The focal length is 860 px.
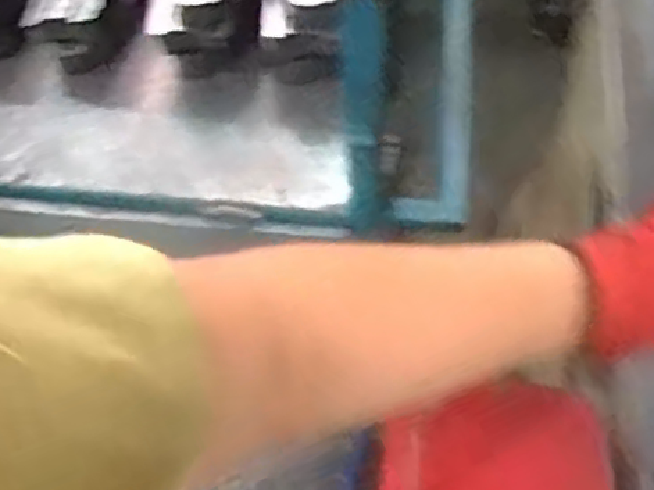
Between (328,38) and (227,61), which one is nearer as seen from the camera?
(328,38)

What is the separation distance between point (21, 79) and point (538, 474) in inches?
37.36

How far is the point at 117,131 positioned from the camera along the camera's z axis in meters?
1.175

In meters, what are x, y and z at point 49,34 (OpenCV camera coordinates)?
(-0.387, -0.294, 1.163)

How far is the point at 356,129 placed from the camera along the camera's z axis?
1.131 m

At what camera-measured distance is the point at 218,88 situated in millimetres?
1194

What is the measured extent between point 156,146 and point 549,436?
2.502ft

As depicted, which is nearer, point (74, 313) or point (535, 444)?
point (74, 313)

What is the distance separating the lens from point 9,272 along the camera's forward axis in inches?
10.60

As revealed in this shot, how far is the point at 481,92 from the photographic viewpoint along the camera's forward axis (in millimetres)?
1564

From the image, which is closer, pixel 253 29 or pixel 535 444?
pixel 535 444

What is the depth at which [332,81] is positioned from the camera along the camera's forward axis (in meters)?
1.122

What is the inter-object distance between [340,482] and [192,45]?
700mm

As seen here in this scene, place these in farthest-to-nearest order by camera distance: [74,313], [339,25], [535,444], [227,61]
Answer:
[227,61] > [339,25] > [535,444] > [74,313]

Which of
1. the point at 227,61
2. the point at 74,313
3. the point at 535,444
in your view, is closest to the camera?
the point at 74,313

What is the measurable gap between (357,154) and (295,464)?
0.527 meters

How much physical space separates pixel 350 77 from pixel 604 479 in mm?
681

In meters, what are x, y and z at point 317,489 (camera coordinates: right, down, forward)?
(-0.016, 0.370, 1.363)

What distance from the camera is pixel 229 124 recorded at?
1.158 metres

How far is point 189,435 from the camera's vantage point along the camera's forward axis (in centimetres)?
28.9

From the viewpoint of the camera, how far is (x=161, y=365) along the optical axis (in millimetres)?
290

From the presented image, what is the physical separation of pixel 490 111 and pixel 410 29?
1.102 feet

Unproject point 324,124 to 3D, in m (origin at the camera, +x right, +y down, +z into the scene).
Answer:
(-0.004, -0.163, 1.138)
